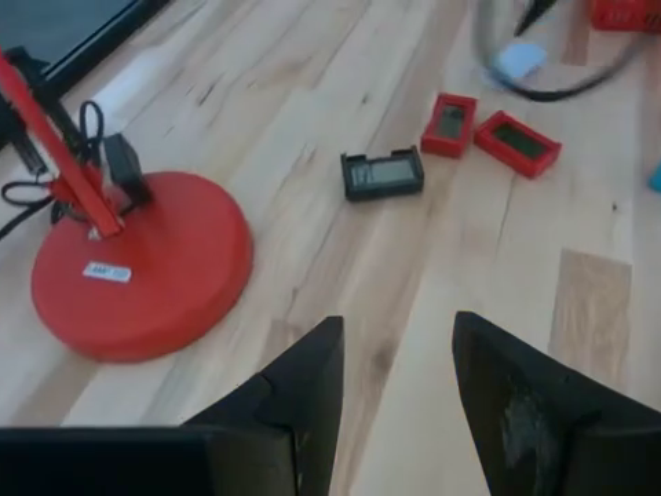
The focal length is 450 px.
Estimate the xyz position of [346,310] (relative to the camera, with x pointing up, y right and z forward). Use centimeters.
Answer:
(-4.1, 1.1, 29.5)

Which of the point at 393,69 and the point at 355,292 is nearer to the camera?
the point at 355,292

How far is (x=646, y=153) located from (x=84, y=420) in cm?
44.8

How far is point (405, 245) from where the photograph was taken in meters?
0.319

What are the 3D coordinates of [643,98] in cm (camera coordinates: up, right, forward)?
(13.6, 28.4, 38.2)

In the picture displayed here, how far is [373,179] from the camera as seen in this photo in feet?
1.127

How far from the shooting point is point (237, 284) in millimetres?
304

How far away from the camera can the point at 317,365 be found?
7.7 centimetres

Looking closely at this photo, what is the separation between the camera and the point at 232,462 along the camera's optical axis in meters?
0.037

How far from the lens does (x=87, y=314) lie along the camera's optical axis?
283 mm

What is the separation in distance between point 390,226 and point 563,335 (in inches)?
5.44

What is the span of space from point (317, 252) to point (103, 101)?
0.293 metres

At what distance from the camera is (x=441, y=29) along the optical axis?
475 millimetres

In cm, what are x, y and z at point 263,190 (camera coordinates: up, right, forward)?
(4.6, -5.3, 36.5)

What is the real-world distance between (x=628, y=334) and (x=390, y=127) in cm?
24.5

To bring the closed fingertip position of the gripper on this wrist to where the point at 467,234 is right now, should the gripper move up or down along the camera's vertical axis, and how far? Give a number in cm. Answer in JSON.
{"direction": "up", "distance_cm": 3.0}

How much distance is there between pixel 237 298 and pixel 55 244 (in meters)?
0.130

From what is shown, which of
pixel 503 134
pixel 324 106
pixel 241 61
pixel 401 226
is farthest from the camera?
pixel 241 61

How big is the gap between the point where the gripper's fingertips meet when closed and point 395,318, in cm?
18.3

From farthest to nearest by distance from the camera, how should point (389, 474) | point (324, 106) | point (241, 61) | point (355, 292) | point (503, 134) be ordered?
point (241, 61)
point (324, 106)
point (503, 134)
point (355, 292)
point (389, 474)

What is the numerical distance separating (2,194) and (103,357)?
170 mm

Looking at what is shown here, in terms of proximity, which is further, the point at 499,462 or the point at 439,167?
the point at 439,167

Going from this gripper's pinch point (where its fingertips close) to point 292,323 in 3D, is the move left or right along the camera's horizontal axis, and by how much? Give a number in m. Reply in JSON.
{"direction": "left", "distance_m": 0.042}

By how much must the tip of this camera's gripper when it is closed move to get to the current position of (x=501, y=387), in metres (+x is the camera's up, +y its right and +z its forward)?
(-0.005, 0.012, -0.032)

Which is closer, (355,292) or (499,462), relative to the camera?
(499,462)

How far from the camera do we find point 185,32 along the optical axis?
20.46 inches

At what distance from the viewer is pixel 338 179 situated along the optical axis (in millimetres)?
364
